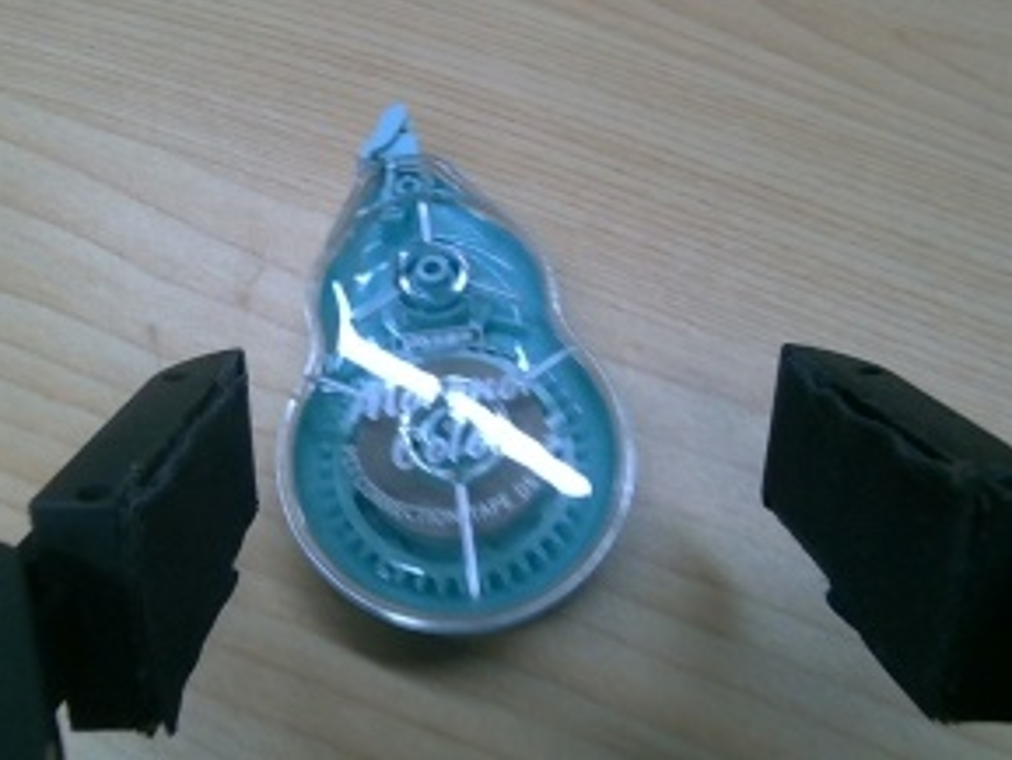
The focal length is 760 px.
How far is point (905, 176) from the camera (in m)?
0.151
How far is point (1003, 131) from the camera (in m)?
0.156
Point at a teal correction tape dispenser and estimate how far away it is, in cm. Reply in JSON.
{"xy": [456, 474], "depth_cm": 10.7}
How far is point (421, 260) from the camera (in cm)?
12.5
